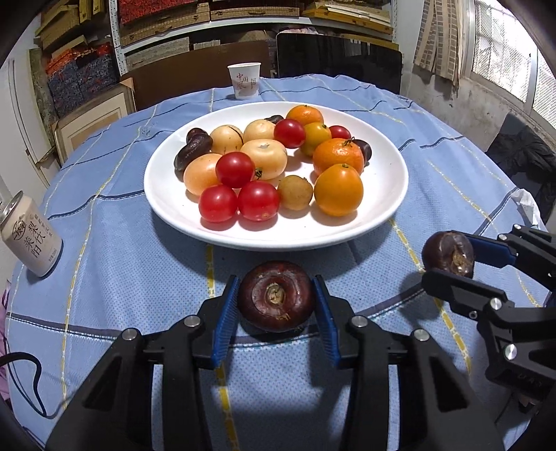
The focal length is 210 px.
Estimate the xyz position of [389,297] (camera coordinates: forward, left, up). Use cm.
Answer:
(12.8, -8.0, -4.8)

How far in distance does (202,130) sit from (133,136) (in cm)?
24.1

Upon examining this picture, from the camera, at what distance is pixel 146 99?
0.91 metres

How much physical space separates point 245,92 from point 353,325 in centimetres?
47.8

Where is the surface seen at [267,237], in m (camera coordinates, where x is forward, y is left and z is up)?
(0.151, 0.006, -0.006)

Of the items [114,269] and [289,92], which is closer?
[114,269]

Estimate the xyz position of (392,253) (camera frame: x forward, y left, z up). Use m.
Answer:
(0.151, -0.094, -0.019)

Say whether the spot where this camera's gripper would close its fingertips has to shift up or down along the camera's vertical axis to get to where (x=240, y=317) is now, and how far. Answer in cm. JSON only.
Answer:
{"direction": "down", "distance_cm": 2.1}

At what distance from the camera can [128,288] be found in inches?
5.23

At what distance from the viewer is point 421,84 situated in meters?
1.04

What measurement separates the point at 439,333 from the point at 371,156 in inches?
7.46

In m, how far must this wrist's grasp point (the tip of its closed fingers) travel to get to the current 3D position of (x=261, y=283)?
0.02

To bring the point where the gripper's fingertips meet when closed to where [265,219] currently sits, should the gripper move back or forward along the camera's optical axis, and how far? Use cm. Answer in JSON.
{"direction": "forward", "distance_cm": 2.2}

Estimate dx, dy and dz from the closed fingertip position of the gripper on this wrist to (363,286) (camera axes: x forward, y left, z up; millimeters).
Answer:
(5, -62, -5)

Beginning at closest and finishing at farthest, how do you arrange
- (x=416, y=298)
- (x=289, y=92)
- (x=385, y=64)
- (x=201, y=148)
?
(x=416, y=298), (x=201, y=148), (x=289, y=92), (x=385, y=64)

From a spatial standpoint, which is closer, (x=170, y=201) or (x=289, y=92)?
(x=170, y=201)

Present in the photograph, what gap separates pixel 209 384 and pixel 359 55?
180.9 centimetres

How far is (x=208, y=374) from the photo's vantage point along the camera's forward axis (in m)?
0.10

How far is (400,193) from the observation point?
5.63 inches

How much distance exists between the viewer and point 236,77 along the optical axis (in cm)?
36.8

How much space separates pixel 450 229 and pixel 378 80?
1584 mm

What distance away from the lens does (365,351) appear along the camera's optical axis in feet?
0.20

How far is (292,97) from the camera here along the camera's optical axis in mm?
410

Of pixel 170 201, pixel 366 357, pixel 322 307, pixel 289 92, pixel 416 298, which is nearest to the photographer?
pixel 366 357

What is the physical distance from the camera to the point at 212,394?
0.09m

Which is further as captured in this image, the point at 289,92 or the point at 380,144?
the point at 289,92

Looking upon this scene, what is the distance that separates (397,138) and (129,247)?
367 mm
